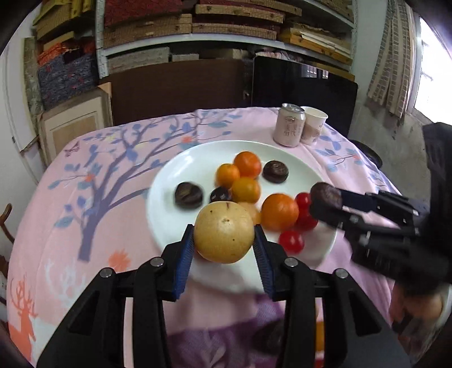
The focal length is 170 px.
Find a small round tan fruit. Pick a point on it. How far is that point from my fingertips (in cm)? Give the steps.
Where the fingertips would meet: pixel (223, 232), depth ≈ 13.1 cm
Small round tan fruit: pixel (223, 235), depth ≈ 10.5 cm
Ahead = object depth - fingertip depth = 10.5 - 13.1 = -2.6 cm
Right of the fingertips ≈ 0.0 cm
Down from the fingertips ≈ -0.5 cm
Distance = √(ahead² + right² + down²) = √((-2.6)² + 0.0² + (-0.5)²) = 2.6 cm
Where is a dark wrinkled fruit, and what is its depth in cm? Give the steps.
Location: (189, 196)
Edge pixels: (174, 195), (203, 195)
Span in pixels = 203 - 174 = 29 px
Actual span ≈ 3.8 cm
Depth = focal length · actual span / span in pixels = 170 · 3.8 / 29 = 22.3 cm
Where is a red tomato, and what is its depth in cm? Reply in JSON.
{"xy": [291, 240], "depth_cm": 17.3}
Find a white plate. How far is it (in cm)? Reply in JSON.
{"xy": [197, 165], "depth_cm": 28.0}
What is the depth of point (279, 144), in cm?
38.4
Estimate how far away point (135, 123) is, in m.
0.44
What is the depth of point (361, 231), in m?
0.09
